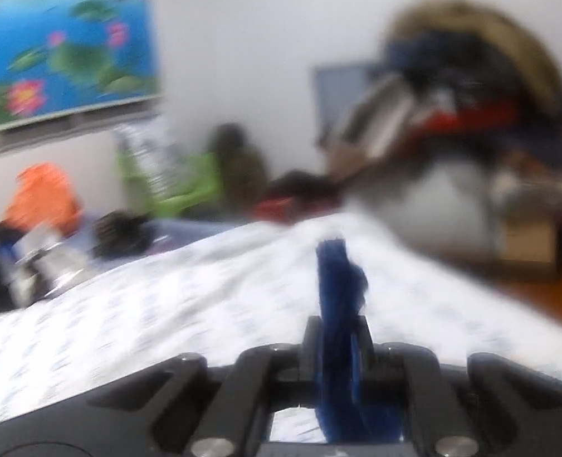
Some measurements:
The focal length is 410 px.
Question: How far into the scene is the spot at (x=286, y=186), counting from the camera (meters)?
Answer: Maybe 1.866 meters.

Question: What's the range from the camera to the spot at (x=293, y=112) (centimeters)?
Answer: I'd say 251.9 centimeters.

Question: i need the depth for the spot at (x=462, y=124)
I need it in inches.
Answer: The spot at (x=462, y=124) sits about 53.8 inches away.

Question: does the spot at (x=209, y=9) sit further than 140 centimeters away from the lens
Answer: yep

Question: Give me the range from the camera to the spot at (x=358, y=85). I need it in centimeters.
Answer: It's 207.8 centimeters away.

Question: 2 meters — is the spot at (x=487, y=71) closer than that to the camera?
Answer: yep

